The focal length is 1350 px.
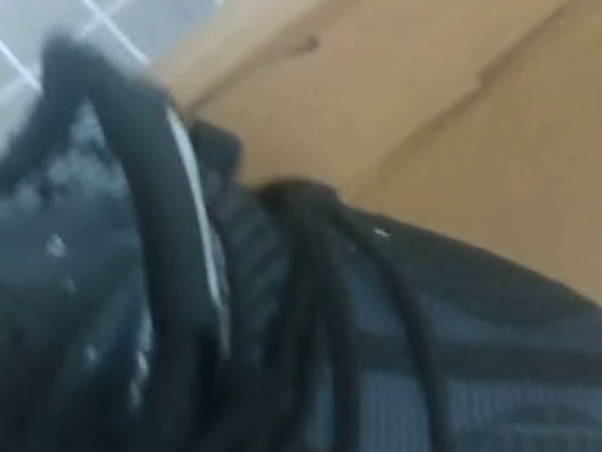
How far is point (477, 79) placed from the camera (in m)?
0.508

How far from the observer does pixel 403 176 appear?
1.628 ft

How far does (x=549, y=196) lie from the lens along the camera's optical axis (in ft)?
1.592

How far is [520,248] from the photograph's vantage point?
478mm

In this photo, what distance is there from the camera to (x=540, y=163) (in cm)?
49.1

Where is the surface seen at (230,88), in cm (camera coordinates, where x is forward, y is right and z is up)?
(40.6, -2.1, 4.1)

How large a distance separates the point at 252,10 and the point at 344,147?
3.65 inches

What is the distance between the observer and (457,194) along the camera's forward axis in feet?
1.608

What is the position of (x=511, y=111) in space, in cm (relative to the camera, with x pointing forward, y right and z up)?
(50.3, 7.5, 4.1)

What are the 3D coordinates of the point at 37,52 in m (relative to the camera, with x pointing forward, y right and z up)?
(0.556, -0.109, 0.072)

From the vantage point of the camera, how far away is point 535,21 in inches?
20.17

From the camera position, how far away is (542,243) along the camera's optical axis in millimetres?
477

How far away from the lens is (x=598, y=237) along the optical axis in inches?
18.70

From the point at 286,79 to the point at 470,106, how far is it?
10.5 centimetres
